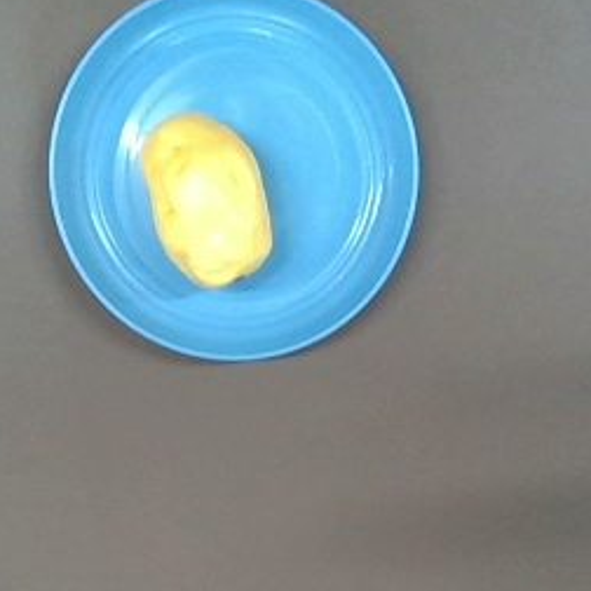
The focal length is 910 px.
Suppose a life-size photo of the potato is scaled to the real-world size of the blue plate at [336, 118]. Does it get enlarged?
yes

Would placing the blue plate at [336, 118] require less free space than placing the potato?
no

